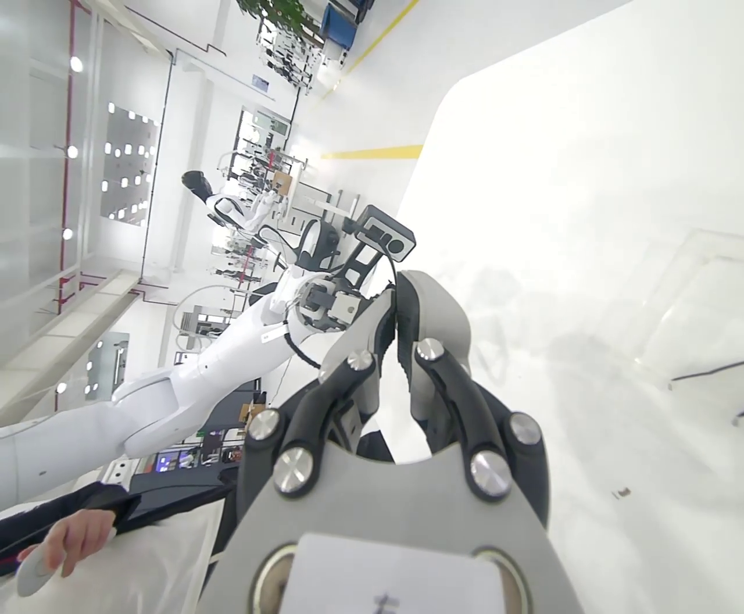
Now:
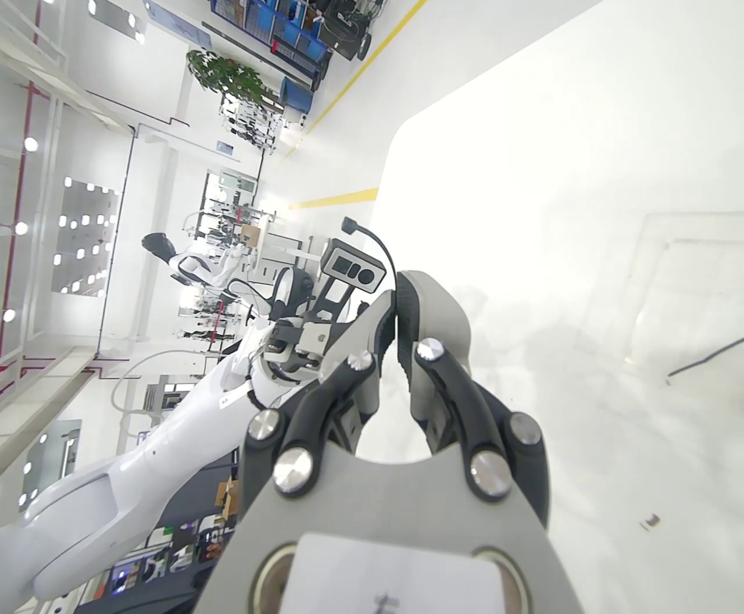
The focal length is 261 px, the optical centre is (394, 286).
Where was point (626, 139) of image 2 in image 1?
[696, 142]
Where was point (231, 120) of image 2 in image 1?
[268, 51]
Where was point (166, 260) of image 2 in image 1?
[203, 199]
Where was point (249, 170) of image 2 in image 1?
[283, 111]
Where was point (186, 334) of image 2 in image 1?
[218, 271]
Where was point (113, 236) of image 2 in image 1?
[152, 168]
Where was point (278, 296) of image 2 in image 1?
[304, 247]
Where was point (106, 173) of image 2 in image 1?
[145, 102]
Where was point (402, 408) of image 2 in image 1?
hidden
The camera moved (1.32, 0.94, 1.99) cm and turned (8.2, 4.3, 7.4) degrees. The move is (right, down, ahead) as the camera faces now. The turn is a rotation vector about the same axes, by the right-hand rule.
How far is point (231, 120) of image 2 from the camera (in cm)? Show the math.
In image 1: (268, 51)
Lens distortion: small
Corrected for the turn = (268, 51) rotated by (-8.2, -4.3, -7.4) degrees = (232, 121)
Disparity in x = 232 - 231 = 1 px, too small to triangulate
Depth by eye ~ 486.0 cm
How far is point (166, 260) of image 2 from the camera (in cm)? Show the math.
In image 1: (203, 199)
Lens distortion: small
Corrected for the turn = (203, 199) rotated by (-8.2, -4.3, -7.4) degrees = (170, 262)
Disparity in x = 170 - 166 = 4 px, too small to triangulate
Depth by eye ~ 233.4 cm
